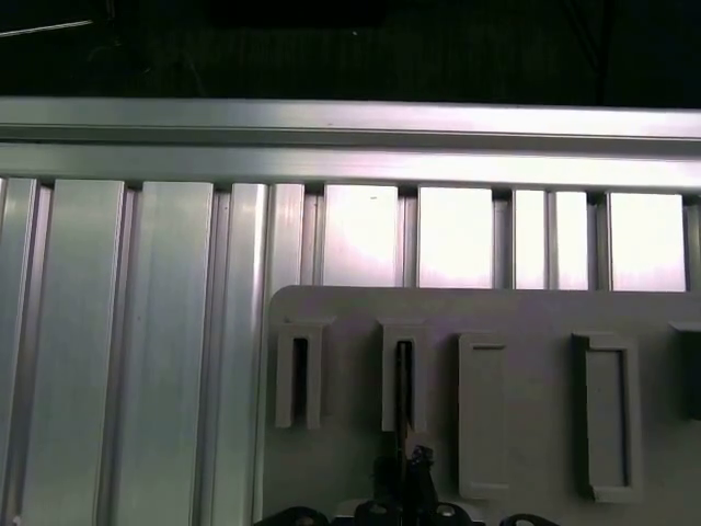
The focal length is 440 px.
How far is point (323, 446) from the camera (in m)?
0.17
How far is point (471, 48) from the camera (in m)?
0.97
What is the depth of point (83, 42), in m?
0.95
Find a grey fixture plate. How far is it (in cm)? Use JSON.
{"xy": [553, 413], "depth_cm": 16.8}
